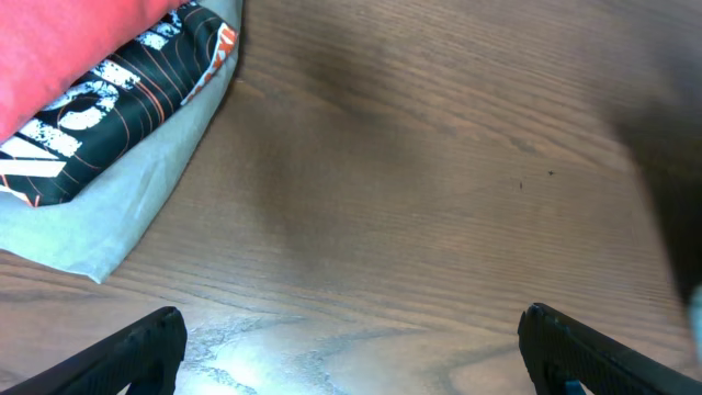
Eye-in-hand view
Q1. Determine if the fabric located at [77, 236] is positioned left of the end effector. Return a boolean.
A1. True

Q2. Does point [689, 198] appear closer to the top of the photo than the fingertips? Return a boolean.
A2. True

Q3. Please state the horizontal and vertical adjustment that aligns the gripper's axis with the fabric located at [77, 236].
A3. 18.9 cm left / 5.8 cm down

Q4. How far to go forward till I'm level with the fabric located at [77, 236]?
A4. 13.4 cm

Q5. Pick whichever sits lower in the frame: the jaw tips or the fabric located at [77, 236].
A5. The jaw tips

